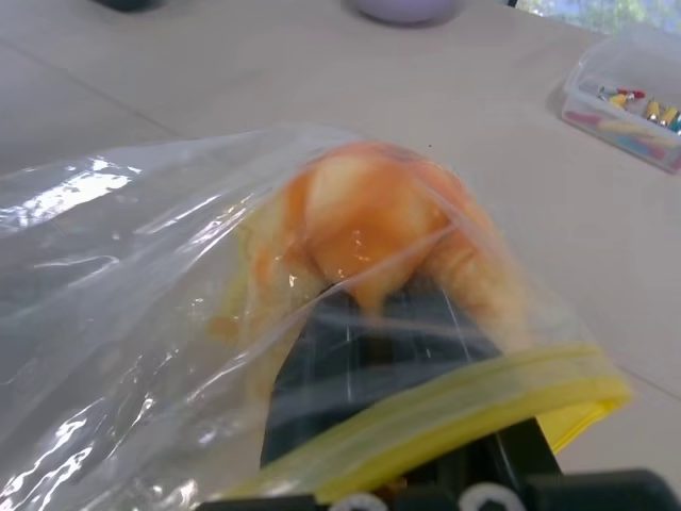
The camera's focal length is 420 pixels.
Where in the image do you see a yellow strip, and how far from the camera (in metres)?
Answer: <467, 409>, 0.080 meters
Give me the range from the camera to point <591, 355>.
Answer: 0.102 meters
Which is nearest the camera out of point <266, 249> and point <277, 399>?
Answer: point <277, 399>
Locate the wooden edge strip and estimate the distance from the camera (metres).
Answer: This image doesn't seem to have a wooden edge strip in it.
